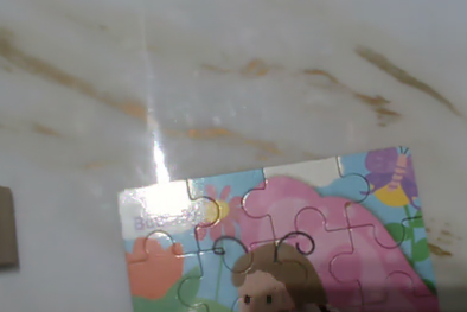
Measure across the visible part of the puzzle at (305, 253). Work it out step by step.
True span ≈ 13.2 cm
Edges: (129, 281), (425, 235)
Span in pixels = sqrt((425 - 129)^2 + (281 - 235)^2) = 300 px
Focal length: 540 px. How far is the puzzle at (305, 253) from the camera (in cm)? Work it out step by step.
Distance from the camera = focal length * true span / span in pixels = 540 * 13.2 / 300 = 23.8 cm
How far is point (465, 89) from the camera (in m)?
0.24
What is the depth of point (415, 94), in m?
0.24
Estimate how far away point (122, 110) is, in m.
0.24
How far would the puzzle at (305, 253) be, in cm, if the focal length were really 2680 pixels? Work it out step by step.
Distance from the camera = focal length * true span / span in pixels = 2680 * 13.2 / 300 = 117.9 cm
